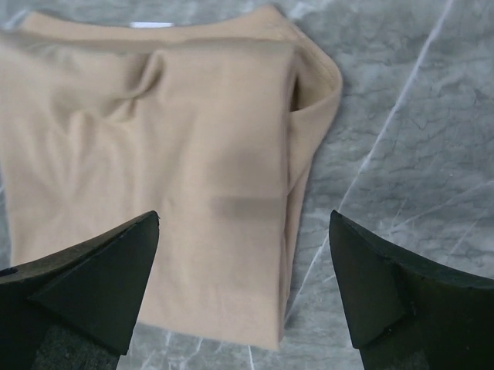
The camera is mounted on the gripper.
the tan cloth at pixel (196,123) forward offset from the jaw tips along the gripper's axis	7.3 cm.
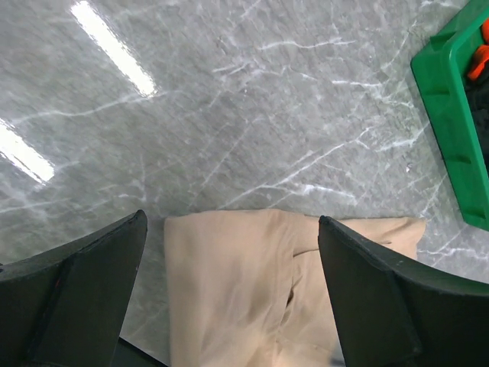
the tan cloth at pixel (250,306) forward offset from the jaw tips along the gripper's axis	3.0 cm.
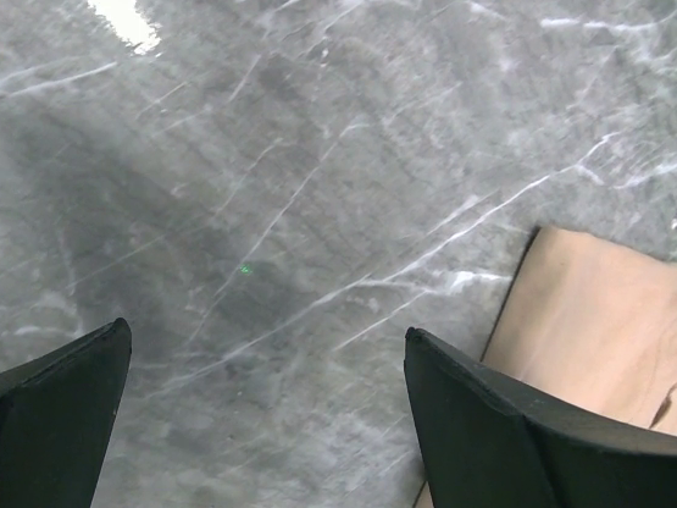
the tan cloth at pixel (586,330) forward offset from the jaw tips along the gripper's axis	8.7 cm.
